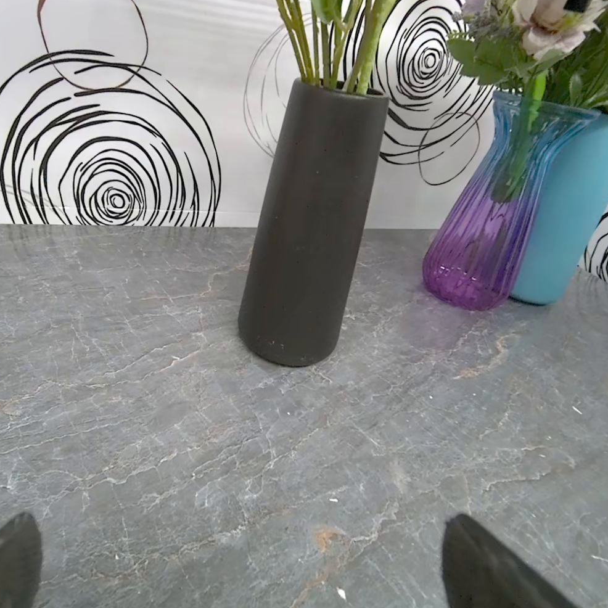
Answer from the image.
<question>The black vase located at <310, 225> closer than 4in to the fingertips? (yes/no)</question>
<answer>no</answer>
